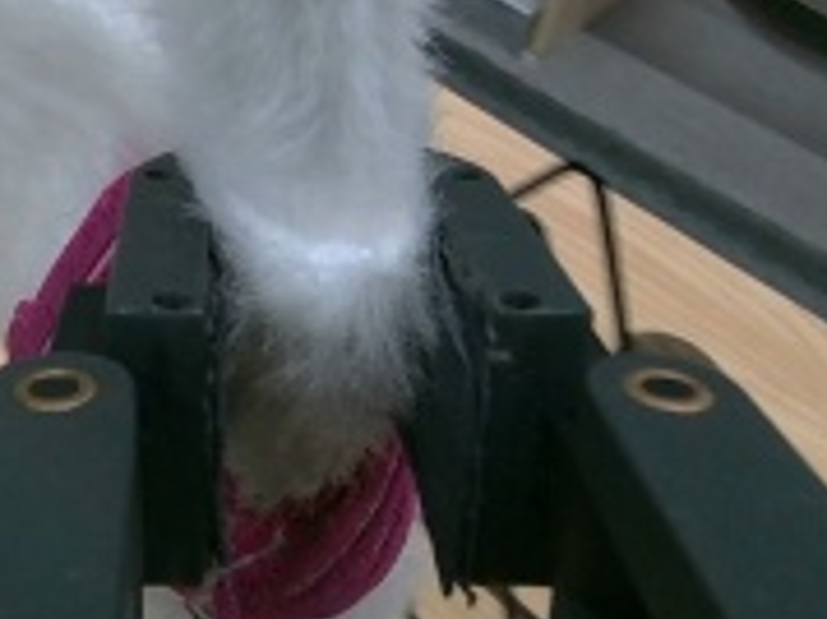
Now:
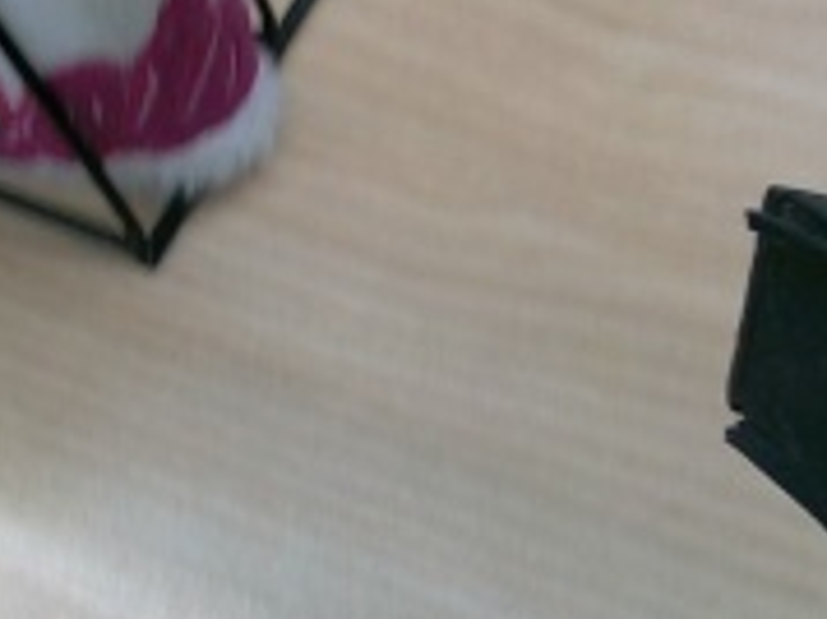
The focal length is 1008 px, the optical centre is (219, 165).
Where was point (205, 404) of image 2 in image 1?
out of view
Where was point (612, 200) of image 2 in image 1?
out of view
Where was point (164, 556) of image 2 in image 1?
out of view
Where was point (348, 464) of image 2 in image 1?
out of view
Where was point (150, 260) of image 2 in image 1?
out of view
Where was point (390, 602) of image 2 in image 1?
out of view
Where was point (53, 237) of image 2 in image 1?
out of view
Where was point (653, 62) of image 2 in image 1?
out of view
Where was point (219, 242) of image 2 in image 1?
out of view
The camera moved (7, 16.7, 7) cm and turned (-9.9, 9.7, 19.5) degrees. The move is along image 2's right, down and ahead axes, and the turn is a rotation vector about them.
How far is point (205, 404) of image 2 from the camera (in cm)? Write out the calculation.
In image 1: out of view, so can't triangulate
Depth by eye ~ 18.0 cm
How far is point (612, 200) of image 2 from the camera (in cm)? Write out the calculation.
In image 1: out of view, so can't triangulate
Depth by eye ~ 20.5 cm
